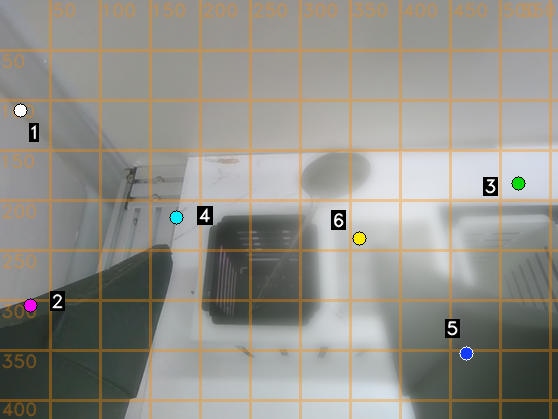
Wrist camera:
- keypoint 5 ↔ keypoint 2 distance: 0.103 m
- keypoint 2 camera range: 0.083 m
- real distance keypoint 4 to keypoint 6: 0.256 m
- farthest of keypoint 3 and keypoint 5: keypoint 3
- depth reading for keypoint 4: 0.448 m
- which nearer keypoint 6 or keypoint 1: keypoint 6
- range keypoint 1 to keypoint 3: 0.621 m
